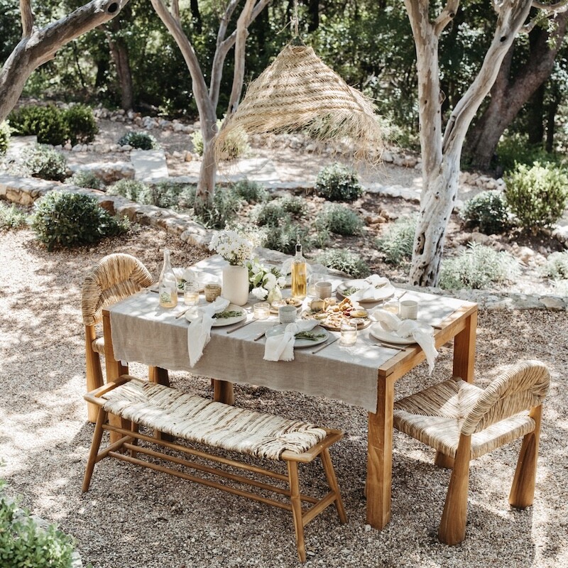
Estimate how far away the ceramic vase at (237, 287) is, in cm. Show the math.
Edge pixels: (236, 265), (234, 304)
Physical size ≈ 22.4 cm
Size in the image = √((236 - 234)² + (304 - 265)²) = 39 px
Focal length ≈ 730 px
Distance from the camera = focal length × physical size / size in the image = 730 × 22.4 / 39 = 419.3 cm
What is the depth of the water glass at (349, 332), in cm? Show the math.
Edge pixels: (348, 319), (348, 346)
Physical size ≈ 13.0 cm
Size in the image = 346 - 319 = 27 px
Distance from the camera = focal length × physical size / size in the image = 730 × 13.0 / 27 = 351.5 cm
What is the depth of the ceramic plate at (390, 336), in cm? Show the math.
Edge pixels: (371, 325), (415, 343)
Physical size ≈ 24.2 cm
Size in the image = √((415 - 371)² + (343 - 325)²) = 48 px
Distance from the camera = focal length × physical size / size in the image = 730 × 24.2 / 48 = 368.0 cm
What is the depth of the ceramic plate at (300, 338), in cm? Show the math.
Edge pixels: (265, 335), (328, 337)
Physical size ≈ 32.1 cm
Size in the image = √((328 - 265)² + (337 - 335)²) = 63 px
Distance from the camera = focal length × physical size / size in the image = 730 × 32.1 / 63 = 372.0 cm
